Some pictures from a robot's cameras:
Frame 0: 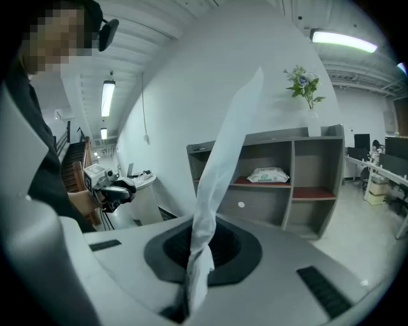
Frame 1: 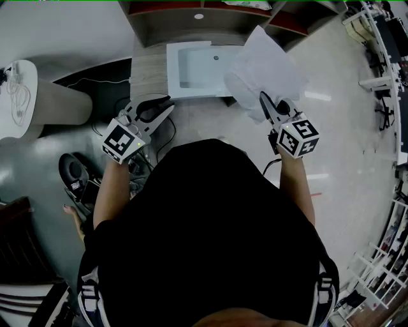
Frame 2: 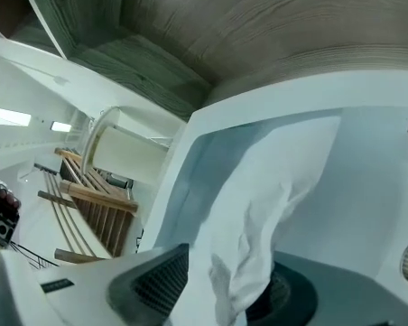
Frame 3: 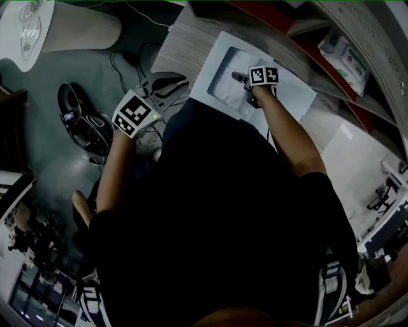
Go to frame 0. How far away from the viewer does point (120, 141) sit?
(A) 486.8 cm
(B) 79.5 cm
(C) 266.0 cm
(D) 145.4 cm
C

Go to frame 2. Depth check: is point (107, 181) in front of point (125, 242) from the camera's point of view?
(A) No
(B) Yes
A

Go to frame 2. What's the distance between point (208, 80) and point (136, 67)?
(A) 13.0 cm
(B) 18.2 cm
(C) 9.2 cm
B

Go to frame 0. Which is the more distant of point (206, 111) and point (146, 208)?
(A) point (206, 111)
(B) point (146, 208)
B

